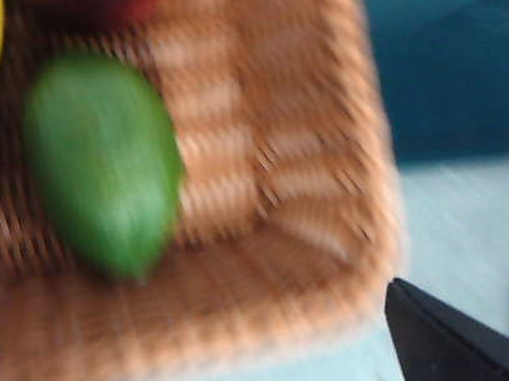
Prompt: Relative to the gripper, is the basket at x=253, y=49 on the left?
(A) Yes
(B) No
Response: B

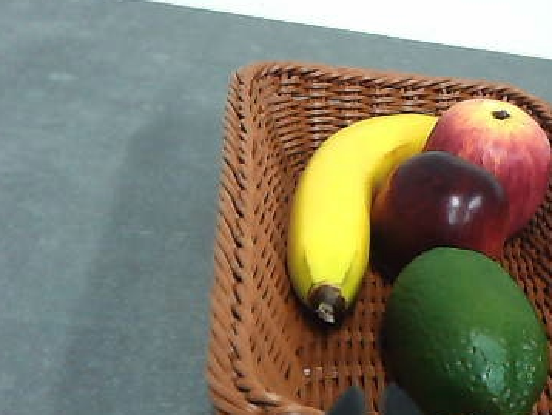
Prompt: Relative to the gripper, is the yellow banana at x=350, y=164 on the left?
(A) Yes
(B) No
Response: A

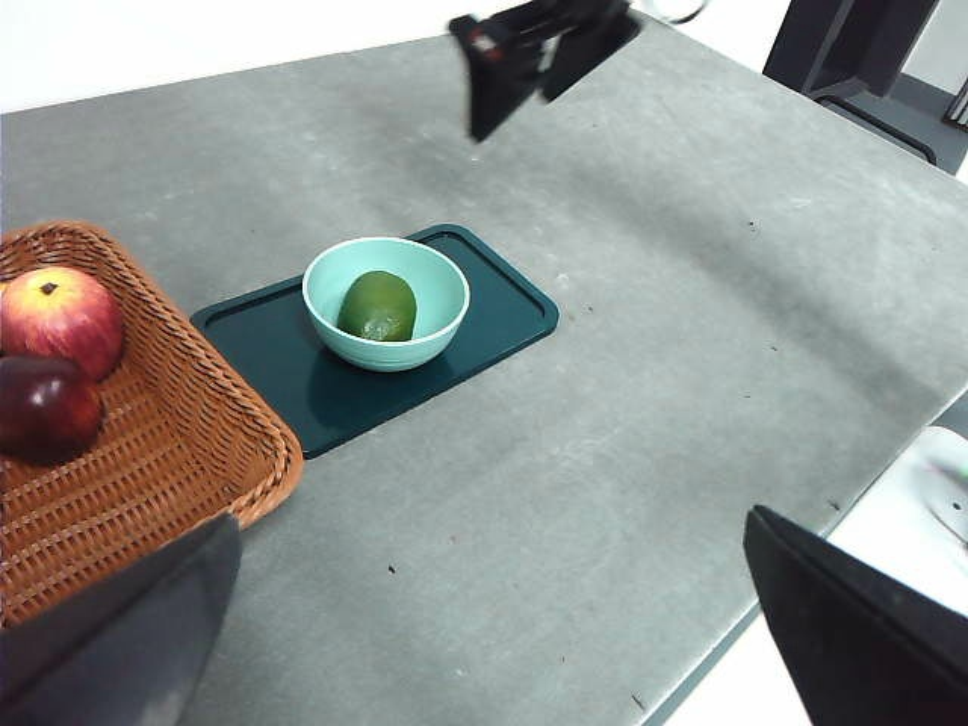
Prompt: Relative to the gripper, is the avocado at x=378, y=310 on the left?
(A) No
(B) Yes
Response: B

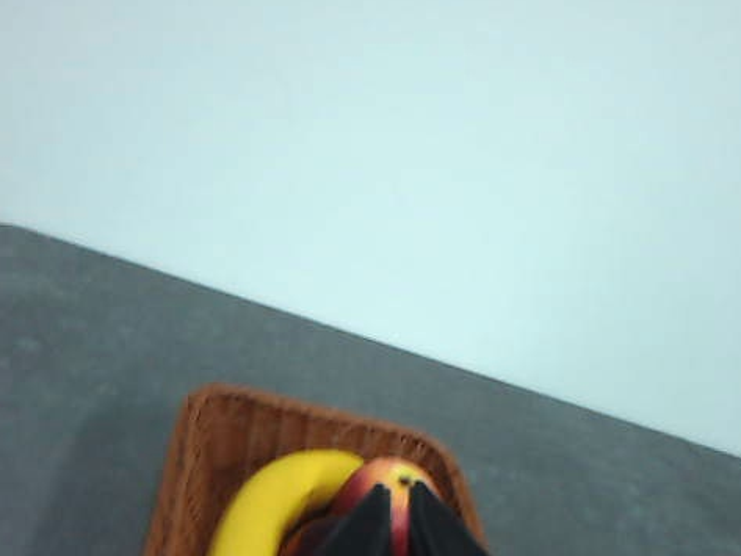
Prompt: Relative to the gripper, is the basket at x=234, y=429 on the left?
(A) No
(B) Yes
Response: B

